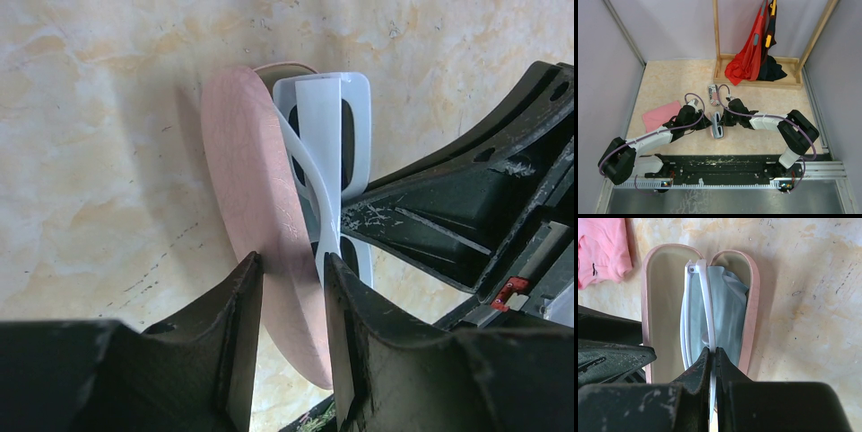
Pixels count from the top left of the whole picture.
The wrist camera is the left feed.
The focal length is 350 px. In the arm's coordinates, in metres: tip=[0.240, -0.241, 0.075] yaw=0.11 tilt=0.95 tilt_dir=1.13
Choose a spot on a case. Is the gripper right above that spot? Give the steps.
Case: pixel (257, 198)
Going straight down, the gripper lands at: (293, 261)
Gap right in the image ≈ -0.017 m
Gap up in the image ≈ 0.027 m
Image right, in the arm's axes = (cos(yaw), sin(yaw)) = (cos(0.11), sin(0.11)) = (0.994, 0.110)
Image up, in the arm's axes = (-sin(yaw), cos(yaw)) = (-0.110, 0.994)
Move = gap right × image right + gap up × image up = -0.017 × (0.994, 0.110) + 0.027 × (-0.110, 0.994) = (-0.020, 0.025) m
New position = tip + move = (0.240, -0.241) + (-0.020, 0.025) = (0.220, -0.216) m
Distance to move = √((-0.020)² + 0.025²) = 0.032 m
Lined up (within 0.02 m)? 0.032 ≥ 0.02, so no
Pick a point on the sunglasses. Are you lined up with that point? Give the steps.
Sunglasses: pixel (324, 117)
Going straight down, the gripper lands at: (293, 261)
Gap right in the image ≈ 0.016 m
Gap up in the image ≈ 0.061 m
Image right, in the arm's axes = (cos(yaw), sin(yaw)) = (cos(0.11), sin(0.11)) = (0.994, 0.110)
Image up, in the arm's axes = (-sin(yaw), cos(yaw)) = (-0.110, 0.994)
Move = gap right × image right + gap up × image up = 0.016 × (0.994, 0.110) + 0.061 × (-0.110, 0.994) = (0.009, 0.062) m
New position = tip + move = (0.240, -0.241) + (0.009, 0.062) = (0.249, -0.179) m
Distance to move = √(0.009² + 0.062²) = 0.063 m
Lined up (within 0.02 m)? 0.063 ≥ 0.02, so no
